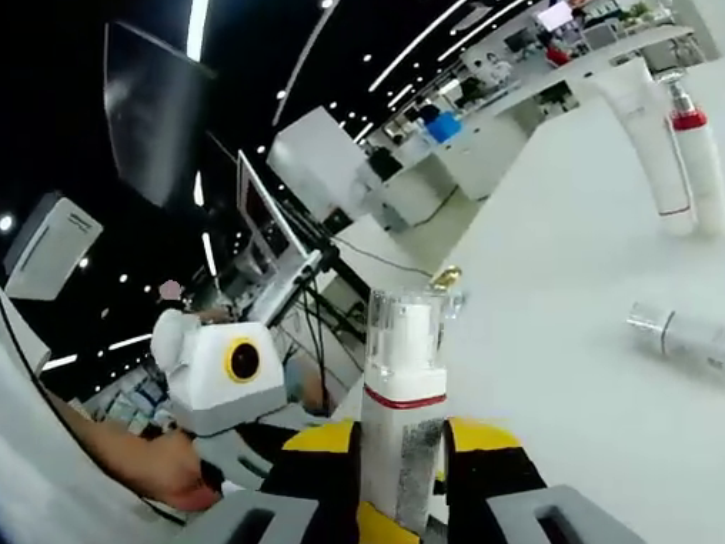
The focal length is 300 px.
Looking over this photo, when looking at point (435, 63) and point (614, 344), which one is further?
point (435, 63)

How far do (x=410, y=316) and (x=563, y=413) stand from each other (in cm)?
19.3

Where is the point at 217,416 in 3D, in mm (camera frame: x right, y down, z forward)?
(-88, 82, 148)

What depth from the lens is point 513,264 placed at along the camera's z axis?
0.404 metres

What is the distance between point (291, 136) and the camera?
14.522 ft

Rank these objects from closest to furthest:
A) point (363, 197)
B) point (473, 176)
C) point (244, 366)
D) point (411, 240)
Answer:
point (244, 366) → point (473, 176) → point (411, 240) → point (363, 197)

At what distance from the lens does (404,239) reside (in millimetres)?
3934

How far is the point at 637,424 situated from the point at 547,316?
16.8cm

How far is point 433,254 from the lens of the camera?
281.9 centimetres

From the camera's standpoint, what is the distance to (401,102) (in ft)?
17.251

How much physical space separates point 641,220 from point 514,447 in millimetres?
355

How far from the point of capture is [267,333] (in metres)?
0.186

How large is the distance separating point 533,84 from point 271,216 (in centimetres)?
307.4

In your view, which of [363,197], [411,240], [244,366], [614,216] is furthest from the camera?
[363,197]

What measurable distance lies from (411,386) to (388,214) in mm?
4453

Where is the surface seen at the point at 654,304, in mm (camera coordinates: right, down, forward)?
(256, 25, 172)

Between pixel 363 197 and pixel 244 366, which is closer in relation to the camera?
pixel 244 366

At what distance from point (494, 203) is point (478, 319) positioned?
0.375 meters

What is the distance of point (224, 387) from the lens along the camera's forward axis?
0.510 feet

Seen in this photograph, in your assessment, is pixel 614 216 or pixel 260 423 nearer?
pixel 260 423

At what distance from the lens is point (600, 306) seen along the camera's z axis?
0.747 feet

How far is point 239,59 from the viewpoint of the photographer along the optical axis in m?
2.394

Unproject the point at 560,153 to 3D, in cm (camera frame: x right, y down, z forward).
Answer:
(45.8, -29.5, 56.8)
